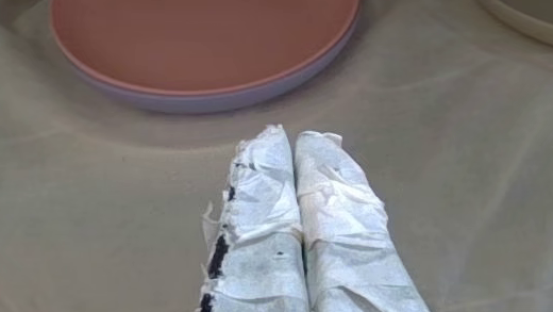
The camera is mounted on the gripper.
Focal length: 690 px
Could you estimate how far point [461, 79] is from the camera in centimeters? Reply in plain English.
I'd say 42.0 centimeters.

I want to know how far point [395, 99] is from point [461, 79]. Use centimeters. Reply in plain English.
Approximately 4.4 centimeters.

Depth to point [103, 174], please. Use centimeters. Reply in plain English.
Maybe 36.9 centimeters.

